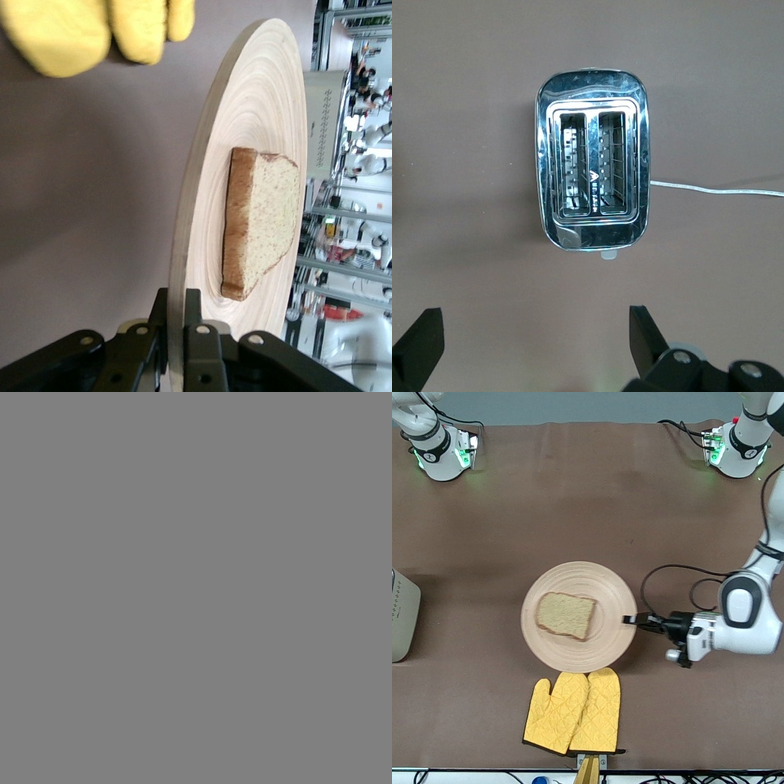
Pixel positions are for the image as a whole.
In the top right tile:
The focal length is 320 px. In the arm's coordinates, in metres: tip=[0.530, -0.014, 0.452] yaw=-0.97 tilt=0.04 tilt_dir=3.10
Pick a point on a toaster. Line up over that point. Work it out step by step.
Toaster: pixel (594, 170)
Spot straight below the gripper: (552, 209)
Error right in the picture: about 0.058 m
Error up in the picture: about 0.056 m
Picture right, in the arm's axes = (cos(yaw), sin(yaw)) = (cos(-0.97), sin(-0.97)) = (0.565, -0.825)
Picture up, in the arm's axes = (-sin(yaw), cos(yaw)) = (0.825, 0.565)
Move = error right * picture right + error up * picture up = 0.058 * (0.565, -0.825) + 0.056 * (0.825, 0.565) = (0.079, -0.016) m
Target = tip + move = (0.530, -0.014) + (0.079, -0.016) = (0.609, -0.030) m
Length of the move = sqrt(0.079^2 + (-0.016)^2) = 0.081 m
Lined up to begin with (within 0.02 m)? 0.081 >= 0.02, so no
